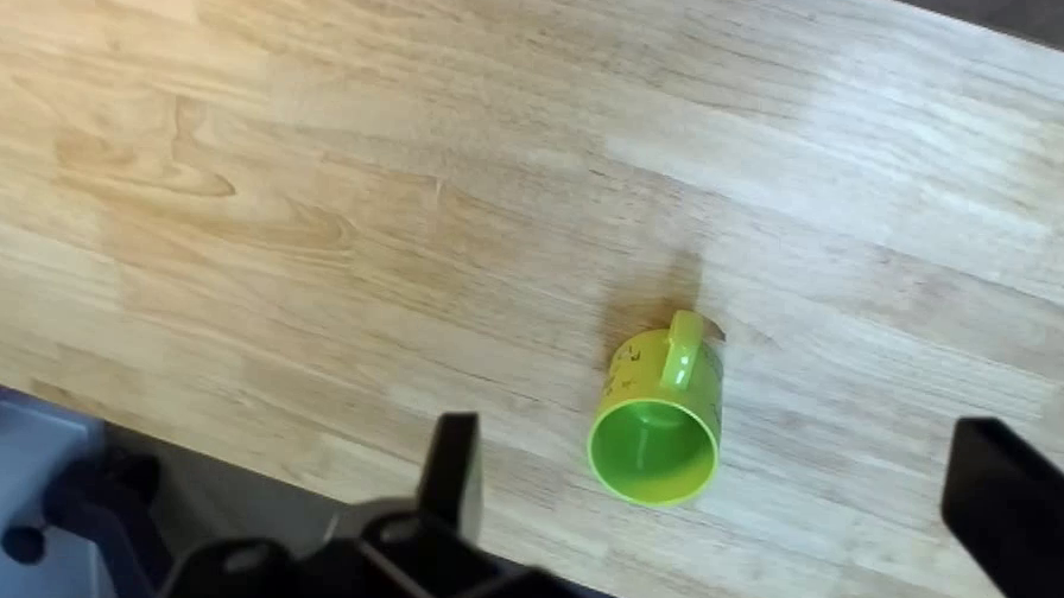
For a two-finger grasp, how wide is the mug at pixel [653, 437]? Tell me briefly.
The mug at pixel [653, 437] measures 8 cm across.
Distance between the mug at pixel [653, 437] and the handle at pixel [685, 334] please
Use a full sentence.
A string stretched from the mug at pixel [653, 437] to the handle at pixel [685, 334] would measure 11 cm.
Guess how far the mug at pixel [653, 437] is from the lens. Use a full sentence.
The camera is separated from the mug at pixel [653, 437] by 63 cm.
